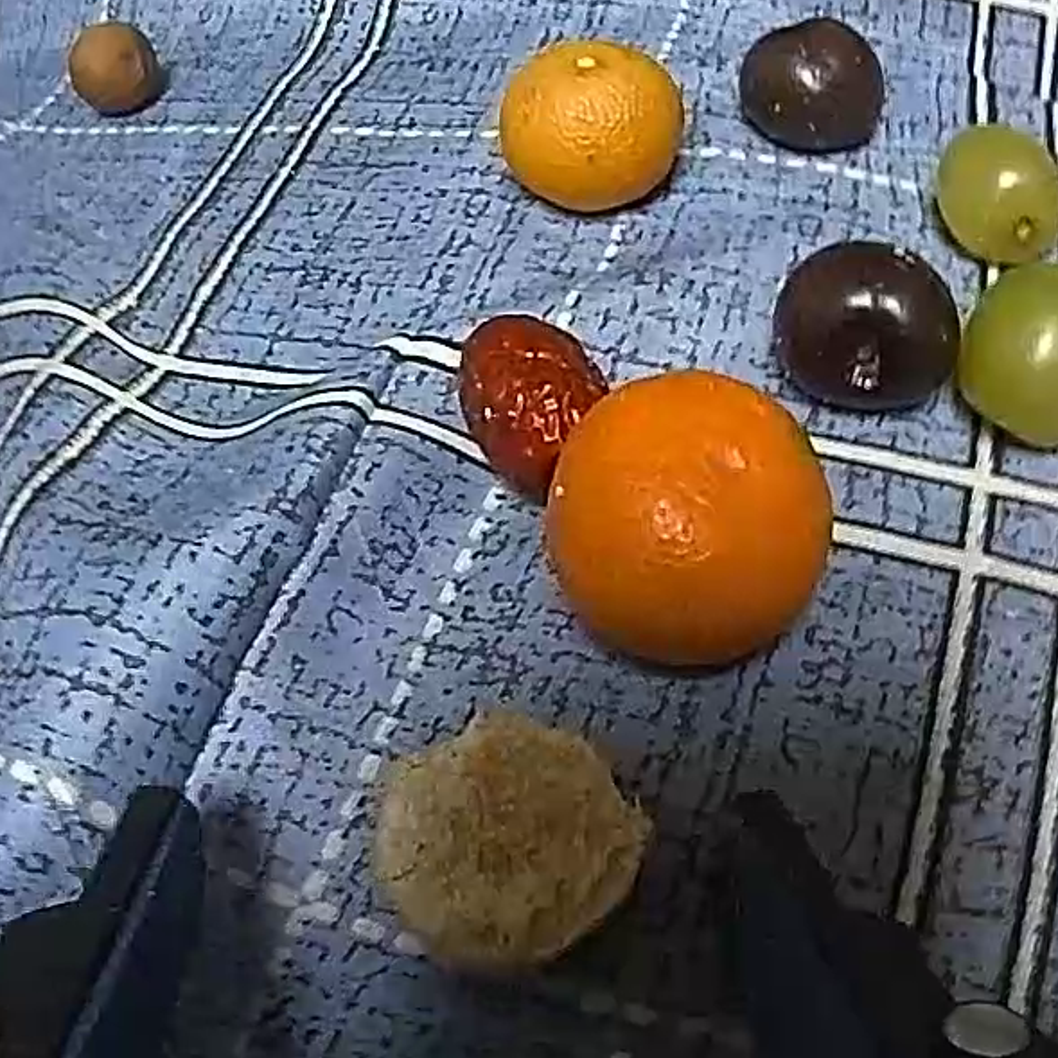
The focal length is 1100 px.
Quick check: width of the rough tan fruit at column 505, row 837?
about 2.9 cm

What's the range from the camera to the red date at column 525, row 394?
about 15.1 cm

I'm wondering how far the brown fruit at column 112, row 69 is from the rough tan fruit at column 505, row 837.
about 20.5 cm

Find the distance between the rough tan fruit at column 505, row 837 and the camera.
about 11.5 cm

